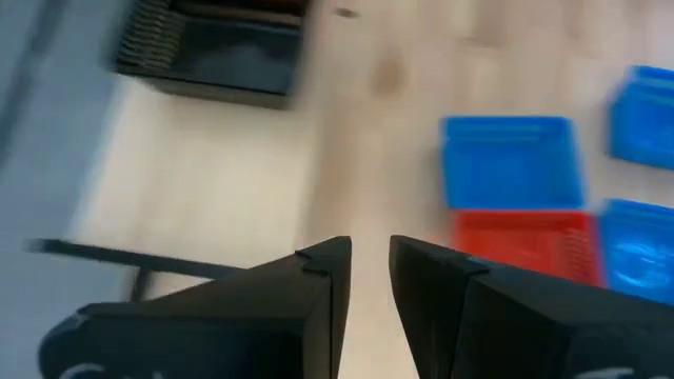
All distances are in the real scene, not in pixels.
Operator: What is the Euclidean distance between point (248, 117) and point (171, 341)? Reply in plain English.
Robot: It comes to 12.1 in.
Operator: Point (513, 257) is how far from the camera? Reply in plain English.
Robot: The depth is 16.9 in.
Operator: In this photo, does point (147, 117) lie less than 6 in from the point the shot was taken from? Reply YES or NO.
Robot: NO.
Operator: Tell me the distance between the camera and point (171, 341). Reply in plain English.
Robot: The depth is 1.5 in.
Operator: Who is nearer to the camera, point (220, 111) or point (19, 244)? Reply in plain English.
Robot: Closer: point (220, 111)
